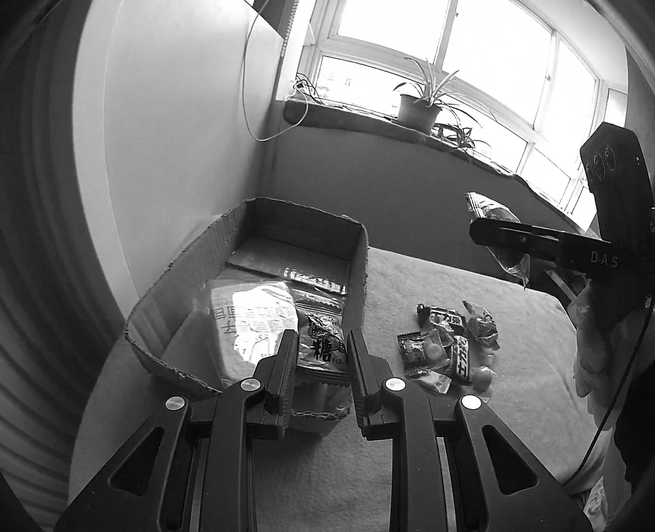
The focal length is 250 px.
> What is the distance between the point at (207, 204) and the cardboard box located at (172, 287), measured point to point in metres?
~0.258 meters.
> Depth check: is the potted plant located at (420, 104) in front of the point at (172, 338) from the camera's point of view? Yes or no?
No.
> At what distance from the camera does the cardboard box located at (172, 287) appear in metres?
~0.199 meters.
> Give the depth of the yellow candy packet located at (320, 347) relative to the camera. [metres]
~0.117 meters.
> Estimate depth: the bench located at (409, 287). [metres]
~0.352 meters.
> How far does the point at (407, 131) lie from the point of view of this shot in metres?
~0.647 meters.
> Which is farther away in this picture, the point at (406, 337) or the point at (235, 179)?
The point at (235, 179).
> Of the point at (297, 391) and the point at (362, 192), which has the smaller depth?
The point at (297, 391).
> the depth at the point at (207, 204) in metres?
~0.407 meters.
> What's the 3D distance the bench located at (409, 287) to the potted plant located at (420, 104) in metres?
~0.653 meters.
